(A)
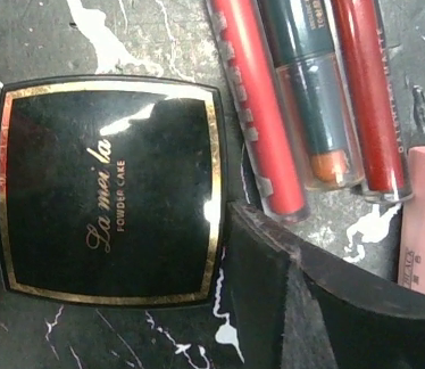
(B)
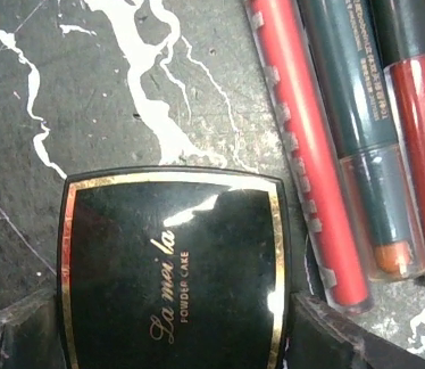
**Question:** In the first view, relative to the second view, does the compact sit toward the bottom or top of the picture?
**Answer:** Top

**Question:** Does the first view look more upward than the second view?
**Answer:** No

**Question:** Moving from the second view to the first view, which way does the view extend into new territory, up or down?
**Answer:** Down

